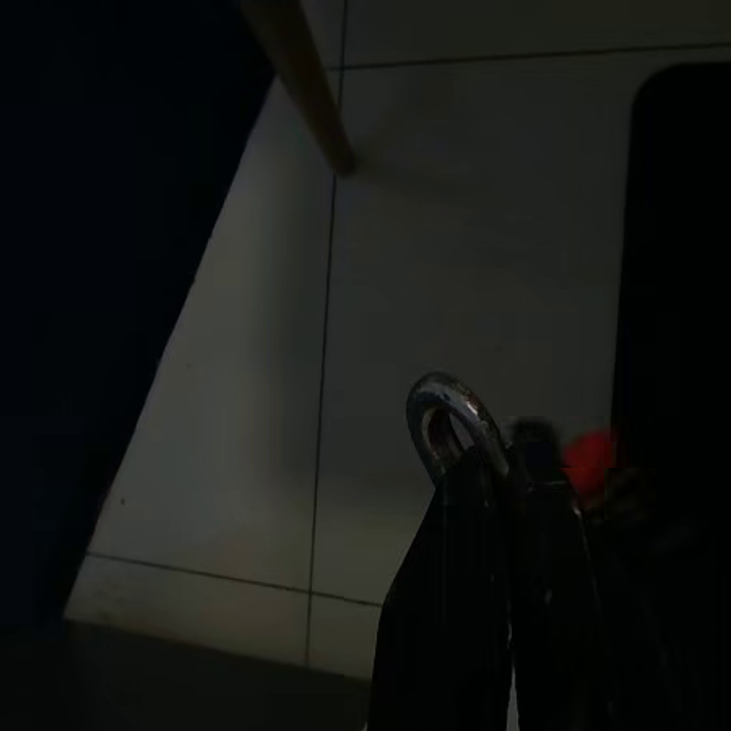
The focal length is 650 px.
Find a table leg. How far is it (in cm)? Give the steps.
Location: (306, 83)
Edges: (286, 92), (325, 70)
Size in the image = √((325 − 286)² + (92 − 70)²) = 45 px
Real size ≈ 3.7 cm
Depth = focal length × real size ÷ size in the image = 650 × 3.7 ÷ 45 = 53.4 cm
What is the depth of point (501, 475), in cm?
9.1
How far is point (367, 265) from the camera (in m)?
0.667
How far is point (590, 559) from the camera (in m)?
0.075
